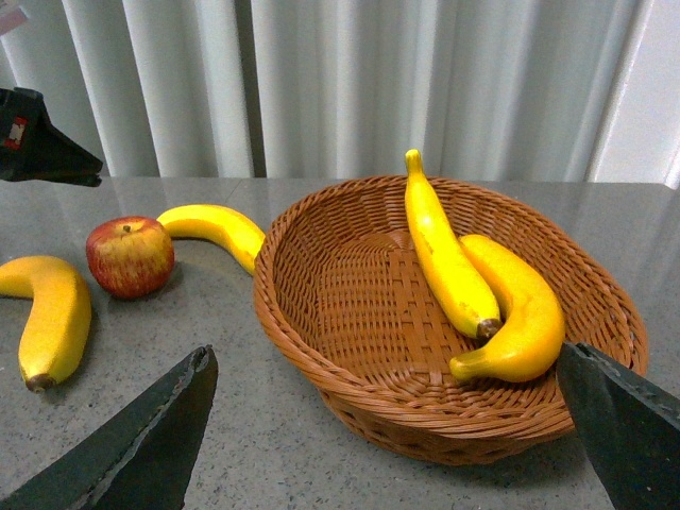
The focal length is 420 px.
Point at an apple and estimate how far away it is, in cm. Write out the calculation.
Location: (129, 250)
Opposite edges: (122, 217), (138, 297)
Span in the image = sqrt((138 - 122)^2 + (297 - 217)^2) = 82 px
Physical span: about 7.3 cm
Depth = focal length * physical span / span in the image = 420 * 7.3 / 82 = 37.4 cm
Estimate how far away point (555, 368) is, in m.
0.28
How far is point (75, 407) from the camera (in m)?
0.28
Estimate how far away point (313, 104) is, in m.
0.64
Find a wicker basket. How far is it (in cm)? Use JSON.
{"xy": [345, 305], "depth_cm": 35.2}
